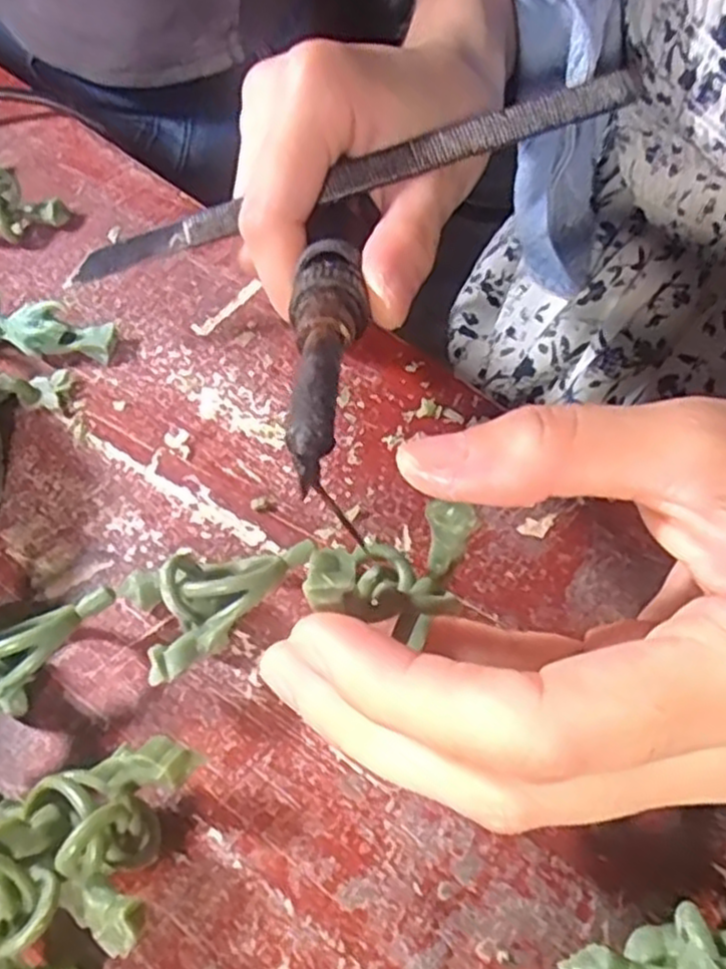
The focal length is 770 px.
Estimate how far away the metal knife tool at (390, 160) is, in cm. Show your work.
Edge pixels: (75, 272), (640, 80)
Real size across the view ≈ 16.5 cm
Apparent size = sqrt((640 - 75)^2 + (272 - 80)^2) = 597 px
Depth = focal length * real size / apparent size = 770 * 16.5 / 597 = 21.3 cm
